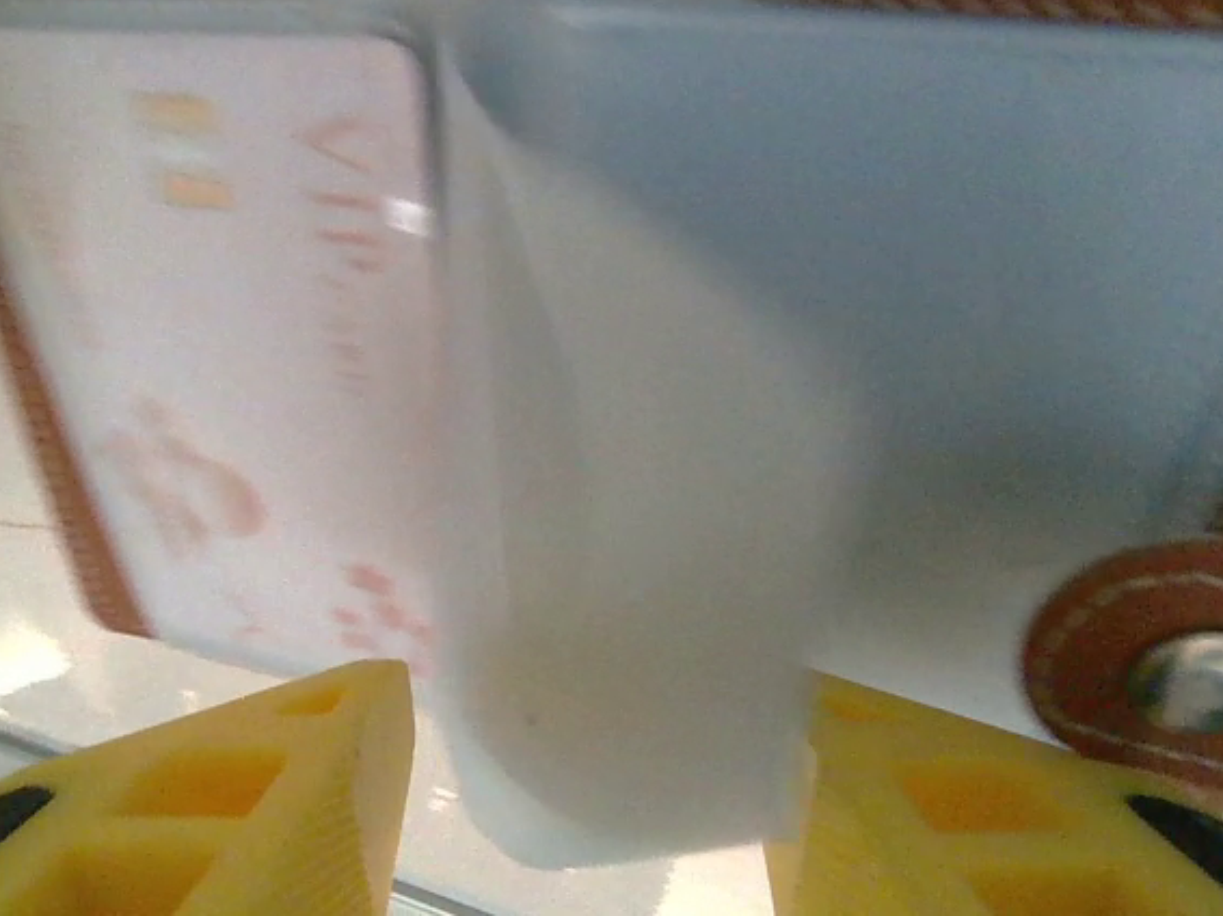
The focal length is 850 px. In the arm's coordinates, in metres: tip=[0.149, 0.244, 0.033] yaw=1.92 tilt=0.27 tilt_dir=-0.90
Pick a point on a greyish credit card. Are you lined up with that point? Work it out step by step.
Greyish credit card: at (619, 593)
Spot straight below the gripper: (587, 685)
Error right in the picture ~ 0.003 m
Error up in the picture ~ 0.015 m
Picture right, in the arm's axes = (cos(yaw), sin(yaw)) = (cos(1.92), sin(1.92)) = (-0.342, 0.940)
Picture up, in the arm's axes = (-sin(yaw), cos(yaw)) = (-0.940, -0.342)
Move = error right * picture right + error up * picture up = 0.003 * (-0.342, 0.940) + 0.015 * (-0.940, -0.342) = (-0.015, -0.002) m
Goal = tip + move = (0.149, 0.244) + (-0.015, -0.002) = (0.134, 0.242) m
Length of the move = sqrt((-0.015)**2 + (-0.002)**2) = 0.015 m
Lined up (within 0.02 m)? 0.015 < 0.02, so yes
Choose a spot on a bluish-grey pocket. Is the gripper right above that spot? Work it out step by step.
Bluish-grey pocket: at (921, 204)
Spot straight below the gripper: (587, 685)
Error right in the picture ~ 0.026 m
Error up in the picture ~ 0.056 m
Picture right, in the arm's axes = (cos(yaw), sin(yaw)) = (cos(1.92), sin(1.92)) = (-0.342, 0.940)
Picture up, in the arm's axes = (-sin(yaw), cos(yaw)) = (-0.940, -0.342)
Move = error right * picture right + error up * picture up = 0.026 * (-0.342, 0.940) + 0.056 * (-0.940, -0.342) = (-0.062, 0.005) m
Goal = tip + move = (0.149, 0.244) + (-0.062, 0.005) = (0.087, 0.249) m
Length of the move = sqrt((-0.062)**2 + 0.005**2) = 0.062 m
Lined up (within 0.02 m)? 0.062 >= 0.02, so no
